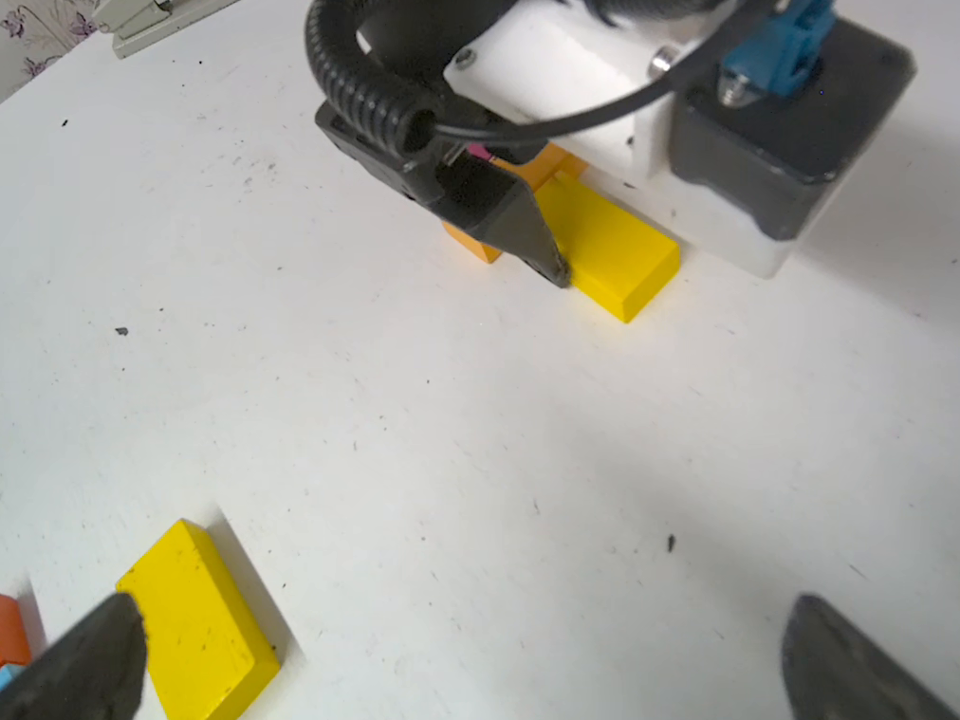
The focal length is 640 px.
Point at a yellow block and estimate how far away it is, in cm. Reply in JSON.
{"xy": [212, 662], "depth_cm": 19.6}
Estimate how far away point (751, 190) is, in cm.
12.8
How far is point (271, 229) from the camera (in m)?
0.320
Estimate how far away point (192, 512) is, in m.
0.245
